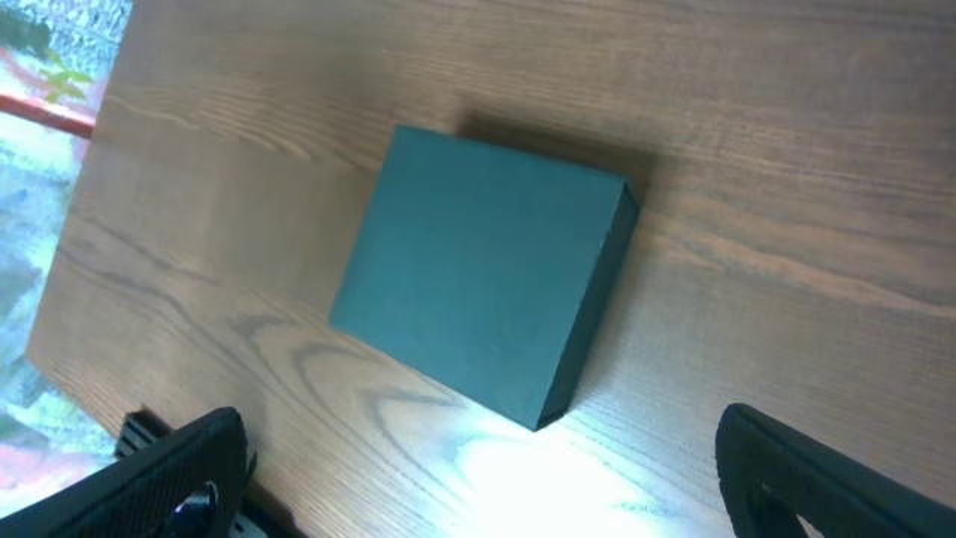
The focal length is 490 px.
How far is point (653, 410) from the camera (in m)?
0.37
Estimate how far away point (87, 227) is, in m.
0.77
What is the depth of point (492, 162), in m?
0.37
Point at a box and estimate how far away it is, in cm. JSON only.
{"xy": [493, 241], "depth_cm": 35.7}
